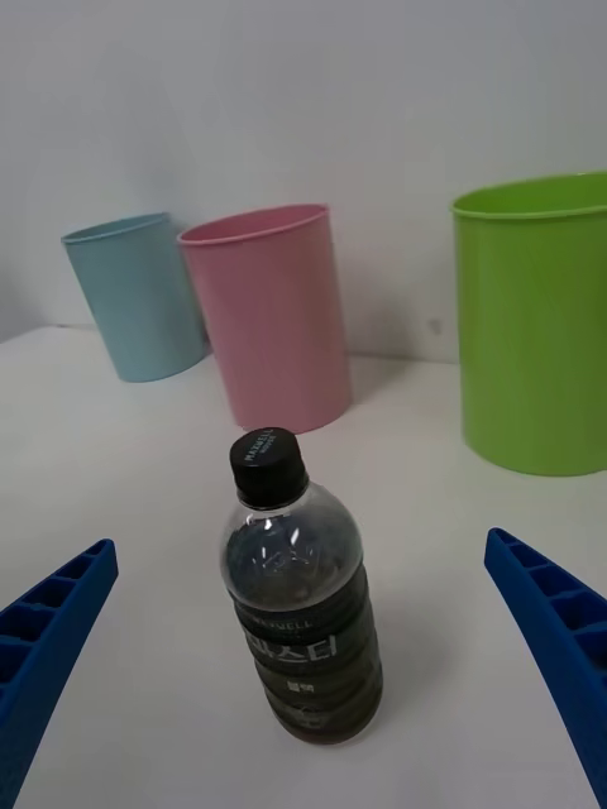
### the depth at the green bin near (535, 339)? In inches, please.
About 14.9in.

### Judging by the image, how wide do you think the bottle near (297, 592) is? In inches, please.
Something like 2.5in.

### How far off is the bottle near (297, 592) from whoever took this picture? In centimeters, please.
Around 21.2cm.

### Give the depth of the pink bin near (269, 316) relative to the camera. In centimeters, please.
It's roughly 49.6cm from the lens.

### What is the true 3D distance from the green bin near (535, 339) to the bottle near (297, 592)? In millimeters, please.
Around 278mm.

